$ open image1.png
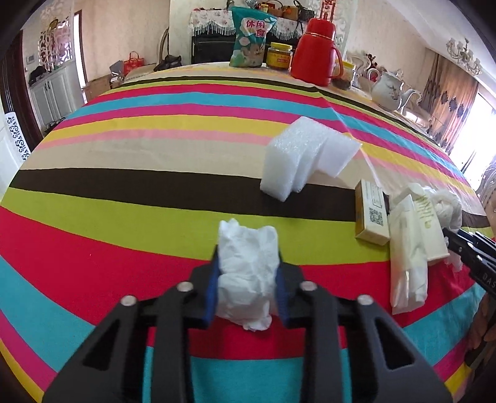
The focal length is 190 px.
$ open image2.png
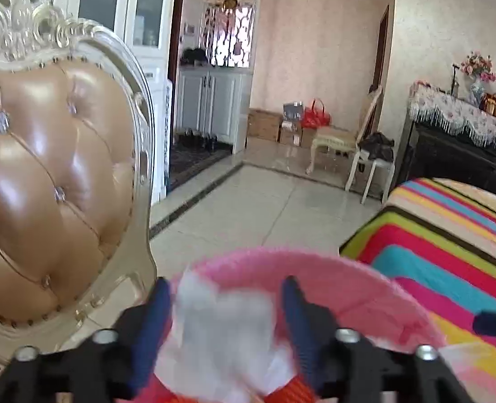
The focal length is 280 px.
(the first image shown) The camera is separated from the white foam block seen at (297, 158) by 13.7 centimeters.
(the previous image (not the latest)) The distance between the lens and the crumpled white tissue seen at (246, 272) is 9.5 centimeters.
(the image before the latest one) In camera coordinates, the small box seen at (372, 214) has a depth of 14.9 centimeters.
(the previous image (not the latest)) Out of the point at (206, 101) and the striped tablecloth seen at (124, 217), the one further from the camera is the point at (206, 101).
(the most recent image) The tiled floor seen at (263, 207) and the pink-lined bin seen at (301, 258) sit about 187.7 centimeters from each other.
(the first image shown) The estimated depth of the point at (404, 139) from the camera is 33.9 centimeters.
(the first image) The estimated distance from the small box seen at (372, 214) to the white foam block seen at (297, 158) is 8.9 centimeters.
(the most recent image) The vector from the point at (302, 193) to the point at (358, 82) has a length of 219.7 centimeters.
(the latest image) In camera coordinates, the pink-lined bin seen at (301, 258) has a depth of 23.4 centimeters.
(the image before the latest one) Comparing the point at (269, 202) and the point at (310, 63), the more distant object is the point at (310, 63).
